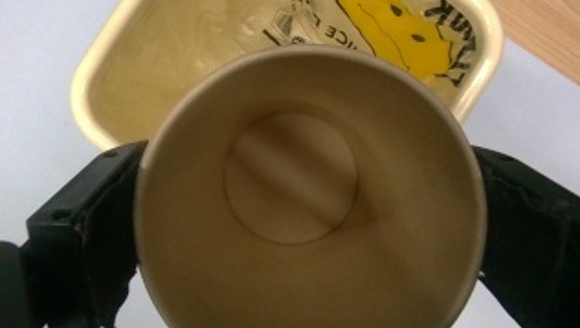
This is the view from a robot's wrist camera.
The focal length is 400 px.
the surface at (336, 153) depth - 6.1 inches.
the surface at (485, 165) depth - 3.5 inches.
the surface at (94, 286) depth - 2.7 inches.
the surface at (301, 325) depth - 3.9 inches.
